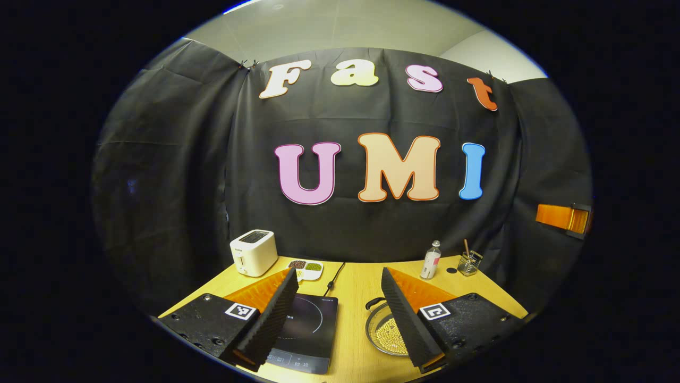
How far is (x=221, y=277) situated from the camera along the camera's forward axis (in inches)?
19.24

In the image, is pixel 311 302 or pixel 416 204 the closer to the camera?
pixel 311 302

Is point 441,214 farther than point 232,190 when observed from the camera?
No

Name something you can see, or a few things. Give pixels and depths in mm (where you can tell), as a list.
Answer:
- wooden table (355, 281): 576 mm
- glass cup (470, 262)
- white toaster (253, 253): 543 mm
- induction cooktop (311, 333)
- clear bottle (431, 260)
- black cord (332, 282)

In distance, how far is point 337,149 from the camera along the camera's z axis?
2.160ft

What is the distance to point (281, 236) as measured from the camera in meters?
0.752

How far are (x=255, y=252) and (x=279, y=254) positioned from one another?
8.90 inches

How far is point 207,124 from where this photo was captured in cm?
61.9

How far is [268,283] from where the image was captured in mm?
110

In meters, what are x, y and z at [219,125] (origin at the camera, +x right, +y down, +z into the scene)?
(-0.662, -0.433, 0.683)

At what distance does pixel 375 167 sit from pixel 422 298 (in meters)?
0.587

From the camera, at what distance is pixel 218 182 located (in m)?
0.741

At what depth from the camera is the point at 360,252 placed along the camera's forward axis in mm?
717

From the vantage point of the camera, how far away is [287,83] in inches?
26.29

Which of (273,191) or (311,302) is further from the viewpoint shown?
(273,191)

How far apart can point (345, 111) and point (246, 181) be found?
1.931 ft

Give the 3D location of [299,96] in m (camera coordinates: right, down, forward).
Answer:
(-0.195, -0.531, 0.667)

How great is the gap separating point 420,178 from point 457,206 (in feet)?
0.823
